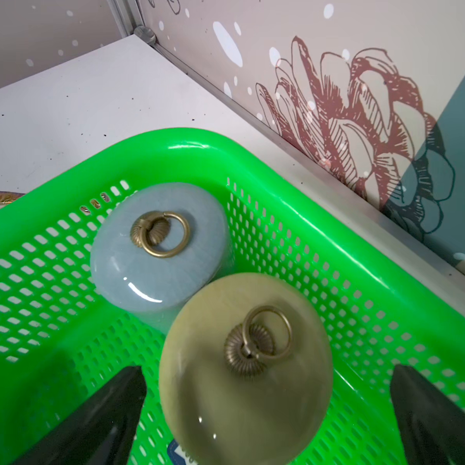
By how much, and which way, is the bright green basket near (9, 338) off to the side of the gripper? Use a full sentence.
In the left-right direction, the bright green basket near (9, 338) is displaced from the claw by 0.175 metres to the left.
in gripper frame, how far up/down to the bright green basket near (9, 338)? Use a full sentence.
The TCP, moving up or down in the end effector's frame to center on the bright green basket near (9, 338), needs to go 0.053 metres down.
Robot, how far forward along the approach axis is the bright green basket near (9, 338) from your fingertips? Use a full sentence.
In the gripper's forward direction, the gap from the tips to the bright green basket near (9, 338) measures 0.064 metres.
